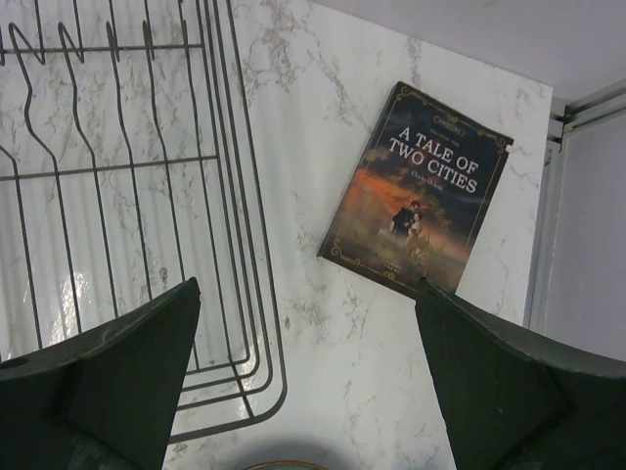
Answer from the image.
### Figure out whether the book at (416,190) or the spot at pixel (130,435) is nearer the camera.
The spot at pixel (130,435).

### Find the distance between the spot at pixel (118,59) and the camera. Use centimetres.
36.5 centimetres.

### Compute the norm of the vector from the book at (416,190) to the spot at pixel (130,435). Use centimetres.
36.0 centimetres.

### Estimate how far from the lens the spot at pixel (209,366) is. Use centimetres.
36.6 centimetres.

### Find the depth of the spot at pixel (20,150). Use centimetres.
34.2 centimetres.

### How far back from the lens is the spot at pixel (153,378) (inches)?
4.2 inches.

